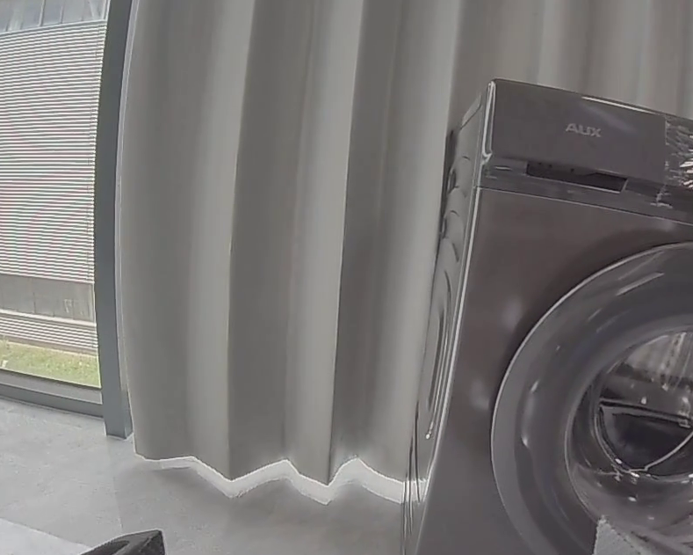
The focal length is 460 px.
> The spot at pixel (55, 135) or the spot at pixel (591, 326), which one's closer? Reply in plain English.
The spot at pixel (591, 326) is nearer.
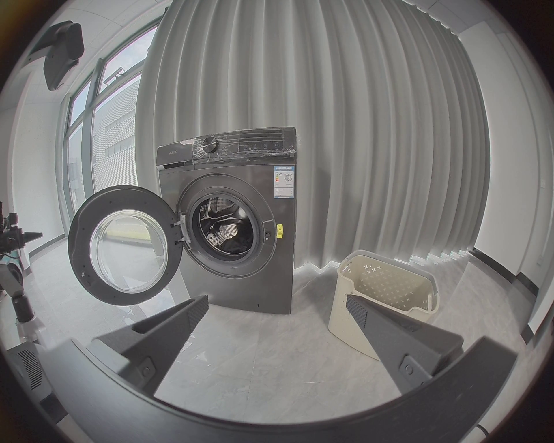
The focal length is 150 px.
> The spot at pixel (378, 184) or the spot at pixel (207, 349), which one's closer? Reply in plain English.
The spot at pixel (207, 349) is nearer.
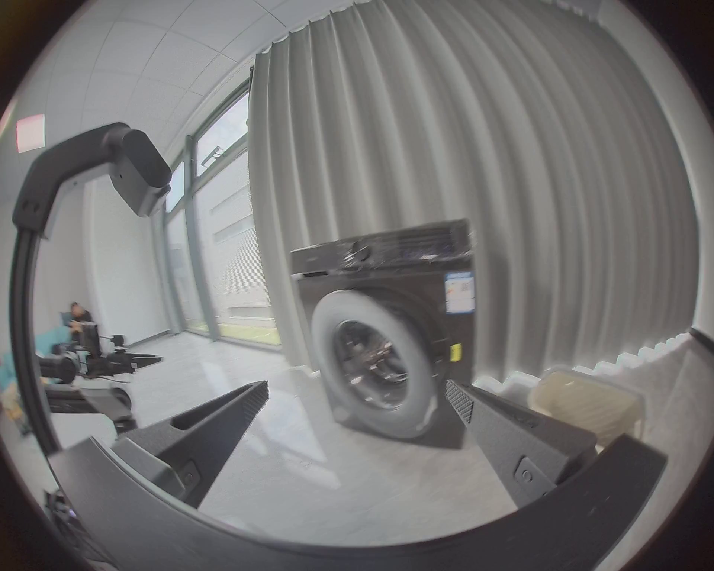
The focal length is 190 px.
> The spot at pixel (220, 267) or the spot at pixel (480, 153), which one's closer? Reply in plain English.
The spot at pixel (480, 153) is nearer.
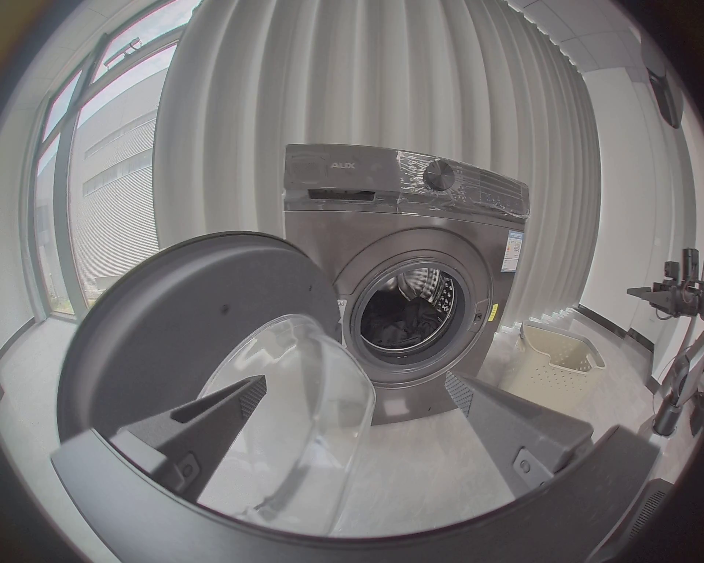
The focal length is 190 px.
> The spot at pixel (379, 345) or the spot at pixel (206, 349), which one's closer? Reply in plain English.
The spot at pixel (206, 349) is nearer.
